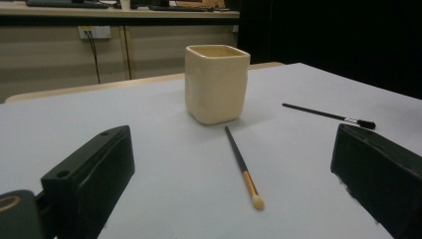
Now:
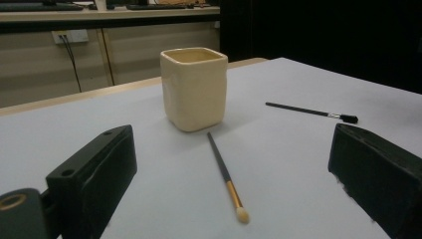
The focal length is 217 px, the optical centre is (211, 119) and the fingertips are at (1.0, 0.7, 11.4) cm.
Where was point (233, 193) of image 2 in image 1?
[250, 182]
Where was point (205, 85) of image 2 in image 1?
[227, 80]
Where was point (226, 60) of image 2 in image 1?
[248, 57]
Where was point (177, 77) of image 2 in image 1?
[201, 70]
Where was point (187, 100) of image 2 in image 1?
[209, 93]
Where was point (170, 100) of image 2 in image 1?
[192, 92]
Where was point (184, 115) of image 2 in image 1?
[204, 107]
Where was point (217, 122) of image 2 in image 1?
[235, 118]
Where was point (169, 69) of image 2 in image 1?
[194, 62]
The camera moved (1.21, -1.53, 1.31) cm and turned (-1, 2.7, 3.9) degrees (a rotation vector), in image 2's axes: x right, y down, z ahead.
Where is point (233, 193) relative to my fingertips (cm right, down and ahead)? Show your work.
In image 1: (250, 182)
Lens distortion: small
With the camera's turn undone = (250, 182) rotated by (1, -2.7, -3.9) degrees = (243, 175)
Parallax in y = 175 − 193 = -18 px
Pixels from centre = 175 − 119 = 56 px
Depth = (focal length × move down − pixels from centre × move ahead) ÷ parallax = (217 × (-1.53) − 56 × 1.31) ÷ (-18) = (-332.01 − 73.36) ÷ (-18) = -405.37 ÷ (-18) = 22.5 cm
Right of the camera = (x − centre x) × depth ÷ focal length = (233 − 211) × 22.5 ÷ 217 = 2.3 cm
Down from the camera = (y − centre y) × depth ÷ focal length = (193 − 119) × 22.5 ÷ 217 = 7.7 cm
Offset = (right, down, depth) − fingertips = (2.3, 7.7, 22.5) − (1.0, 0.7, 11.4) = (1.3, 7.0, 11.1) cm
Would the fingertips close on that exact spot? no
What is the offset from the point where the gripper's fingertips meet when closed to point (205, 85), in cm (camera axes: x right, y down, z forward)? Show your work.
In image 1: (227, 80)
Lens distortion: small
With the camera's turn undone = (227, 80) rotated by (1, -2.7, -3.9) degrees = (214, 76)
Parallax in x = 214 − 205 = 9 px, too small to triangulate
Depth ≈ 30.0 cm
Right of the camera = (x − centre x) × depth ÷ focal length = (205 − 211) × 30.0 ÷ 217 = -0.8 cm
Down from the camera = (y − centre y) × depth ÷ focal length = (85 − 119) × 30.0 ÷ 217 = -4.7 cm
Offset = (right, down, depth) − fingertips = (-0.8, -4.7, 30.0) − (1.0, 0.7, 11.4) = (-1.8, -5.4, 18.6) cm
Would the fingertips close on that exact spot? no
